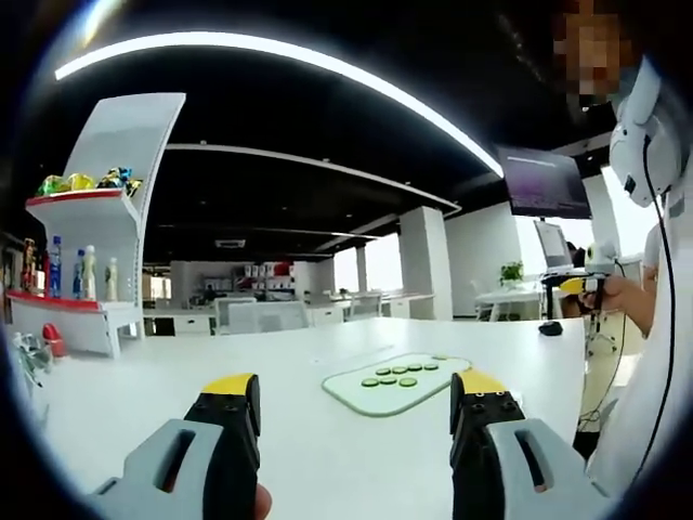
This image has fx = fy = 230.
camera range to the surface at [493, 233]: 4.38 metres
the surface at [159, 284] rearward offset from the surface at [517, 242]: 0.86 metres
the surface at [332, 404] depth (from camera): 0.32 metres
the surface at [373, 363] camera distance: 0.53 metres
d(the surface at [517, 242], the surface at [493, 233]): 0.62 metres
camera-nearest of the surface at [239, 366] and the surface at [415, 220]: the surface at [239, 366]
